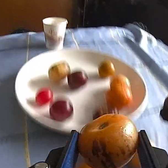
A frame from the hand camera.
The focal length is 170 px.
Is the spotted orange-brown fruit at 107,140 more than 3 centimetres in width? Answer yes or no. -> Yes.
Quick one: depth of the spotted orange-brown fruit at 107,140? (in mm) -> Around 103 millimetres.
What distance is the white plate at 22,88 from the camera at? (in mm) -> About 284 millimetres.
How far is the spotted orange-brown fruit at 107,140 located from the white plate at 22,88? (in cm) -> Best guess: 24.3 centimetres.
